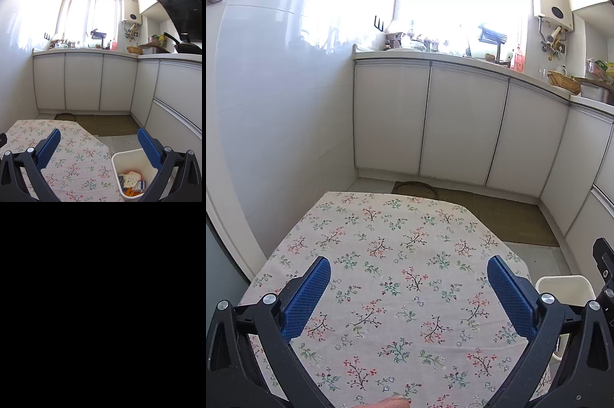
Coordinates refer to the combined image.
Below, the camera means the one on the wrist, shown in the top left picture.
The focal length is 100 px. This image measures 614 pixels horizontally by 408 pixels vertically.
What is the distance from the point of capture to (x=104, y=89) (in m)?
1.056

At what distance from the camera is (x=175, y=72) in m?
0.469

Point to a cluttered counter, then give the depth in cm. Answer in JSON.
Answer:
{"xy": [85, 49], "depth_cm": 86.6}

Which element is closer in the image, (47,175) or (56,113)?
(47,175)

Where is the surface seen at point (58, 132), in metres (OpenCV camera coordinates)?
(-0.048, 0.036, 0.097)

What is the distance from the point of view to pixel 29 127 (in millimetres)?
431

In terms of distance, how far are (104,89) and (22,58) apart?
946 millimetres

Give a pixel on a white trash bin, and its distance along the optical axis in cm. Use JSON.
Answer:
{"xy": [116, 157], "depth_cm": 36.0}

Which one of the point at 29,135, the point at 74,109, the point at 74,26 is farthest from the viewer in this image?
the point at 74,26

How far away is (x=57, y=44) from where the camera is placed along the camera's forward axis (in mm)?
1053

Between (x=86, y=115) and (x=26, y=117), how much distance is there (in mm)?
727

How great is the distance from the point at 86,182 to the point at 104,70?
962 millimetres

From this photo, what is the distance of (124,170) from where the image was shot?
0.416m

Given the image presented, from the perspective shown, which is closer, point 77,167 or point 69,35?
point 77,167

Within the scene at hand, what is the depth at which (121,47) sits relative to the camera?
1402mm

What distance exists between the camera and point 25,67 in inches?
27.73

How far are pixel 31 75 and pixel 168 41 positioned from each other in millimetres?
1877

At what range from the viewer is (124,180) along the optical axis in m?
0.351

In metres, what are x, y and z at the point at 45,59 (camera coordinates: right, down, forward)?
(-0.599, -0.458, 0.845)
